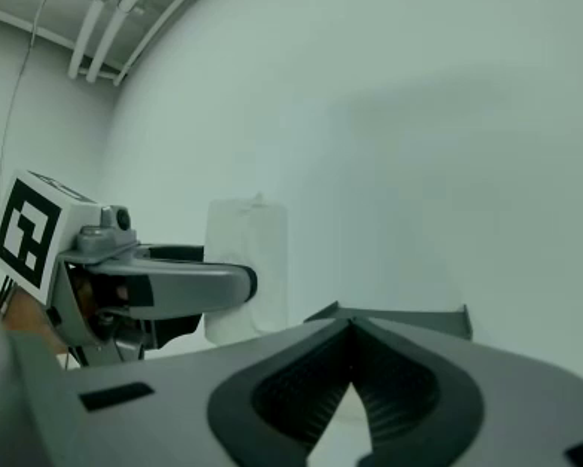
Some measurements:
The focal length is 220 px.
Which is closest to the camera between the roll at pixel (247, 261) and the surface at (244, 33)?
the roll at pixel (247, 261)
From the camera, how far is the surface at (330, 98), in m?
around 0.306 m
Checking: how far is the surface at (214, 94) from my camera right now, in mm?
around 514 mm
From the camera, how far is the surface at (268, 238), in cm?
around 15.7 cm
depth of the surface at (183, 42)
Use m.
around 0.764 m
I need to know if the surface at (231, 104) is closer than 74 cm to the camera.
yes
